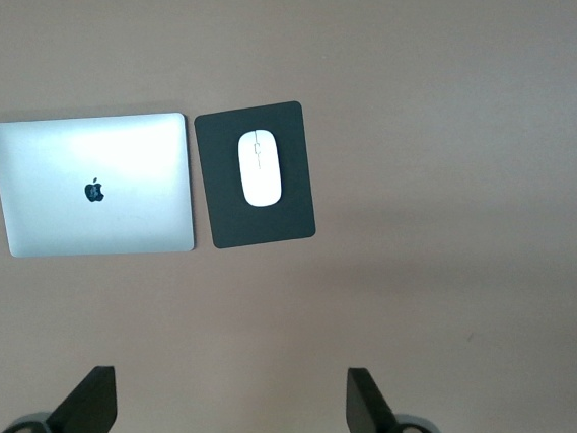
Exceeds 10 cm in width: the white mouse at (258, 148)? Answer: No.
Do you know how wide the silver laptop is (centimeters)? Answer: Approximately 21.0 cm.
How much length does the white mouse at (258, 148) have (centimeters)? Answer: Approximately 11.2 cm.
I'm wondering how far the silver laptop at (97, 185) is from the white mouse at (258, 148). (Unit: centimeters) Answer: Approximately 25.6 cm.
Tell me how long the silver laptop is, end to end. (Unit: centimeters) Answer: Approximately 30.4 cm.
